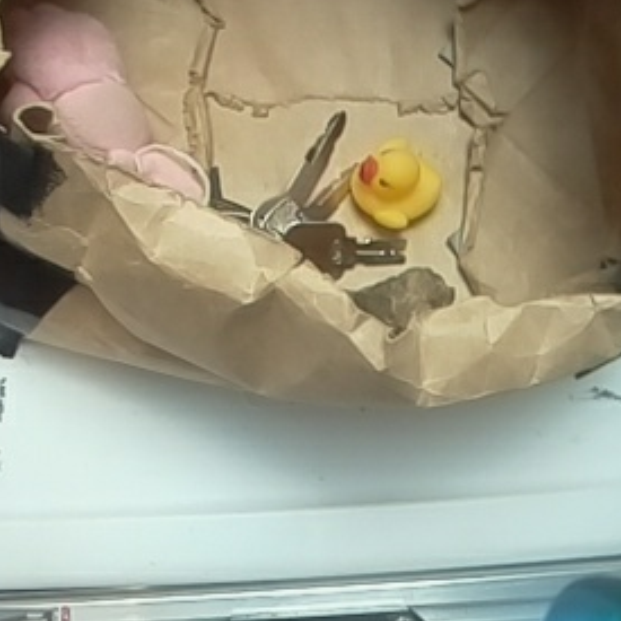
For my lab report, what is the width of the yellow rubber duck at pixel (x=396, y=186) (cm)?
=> ~2.9 cm
